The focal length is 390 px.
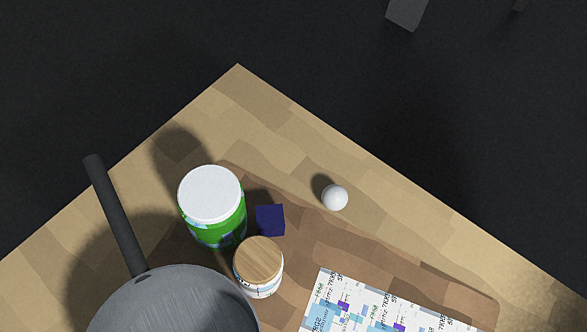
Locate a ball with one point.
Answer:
(334, 197)

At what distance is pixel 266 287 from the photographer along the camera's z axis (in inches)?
19.78

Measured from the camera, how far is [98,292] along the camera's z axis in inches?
22.12

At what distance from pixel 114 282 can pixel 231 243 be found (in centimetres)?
17.7

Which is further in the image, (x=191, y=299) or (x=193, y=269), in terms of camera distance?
(x=191, y=299)

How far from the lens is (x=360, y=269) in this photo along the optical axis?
59.7 centimetres

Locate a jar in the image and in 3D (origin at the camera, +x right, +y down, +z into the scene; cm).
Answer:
[258,266], at (-4.3, 12.5, 48.8)

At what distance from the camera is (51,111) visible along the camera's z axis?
1.542m

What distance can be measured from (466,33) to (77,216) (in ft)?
6.130

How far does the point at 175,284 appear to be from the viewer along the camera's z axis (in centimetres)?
53.7

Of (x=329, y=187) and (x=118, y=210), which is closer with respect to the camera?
(x=118, y=210)

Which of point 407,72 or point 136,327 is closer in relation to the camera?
point 136,327

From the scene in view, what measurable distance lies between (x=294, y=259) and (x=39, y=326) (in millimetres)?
362

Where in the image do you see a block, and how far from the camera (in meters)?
(270, 220), 0.577 meters

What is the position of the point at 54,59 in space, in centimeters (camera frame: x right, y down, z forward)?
(-101.3, -45.0, 166.4)

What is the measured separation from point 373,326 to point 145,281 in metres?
0.317

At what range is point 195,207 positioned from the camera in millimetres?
489

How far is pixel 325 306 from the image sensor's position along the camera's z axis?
1.864 feet

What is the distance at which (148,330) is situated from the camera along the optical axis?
1.761 ft

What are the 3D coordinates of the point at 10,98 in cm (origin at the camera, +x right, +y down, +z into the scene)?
(-112.3, -26.8, 156.0)
